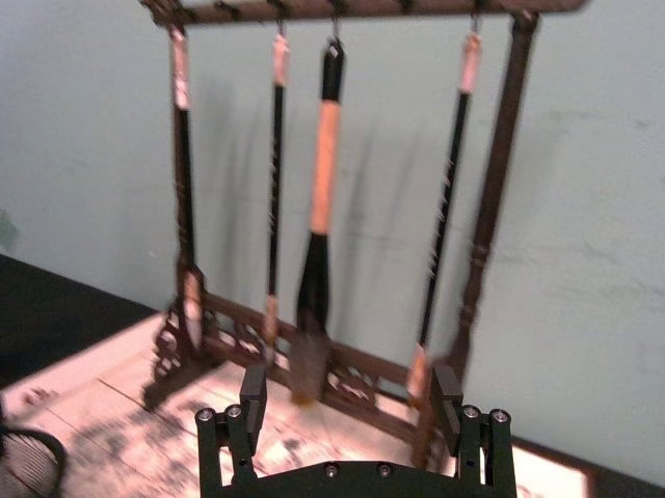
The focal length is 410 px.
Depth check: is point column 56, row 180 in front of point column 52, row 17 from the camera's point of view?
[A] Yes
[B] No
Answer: B
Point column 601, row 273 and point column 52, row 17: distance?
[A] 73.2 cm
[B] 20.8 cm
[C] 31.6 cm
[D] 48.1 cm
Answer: A
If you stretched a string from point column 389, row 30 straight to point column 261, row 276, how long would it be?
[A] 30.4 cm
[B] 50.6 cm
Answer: A
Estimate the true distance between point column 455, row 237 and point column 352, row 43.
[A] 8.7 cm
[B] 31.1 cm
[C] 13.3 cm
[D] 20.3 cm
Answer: D
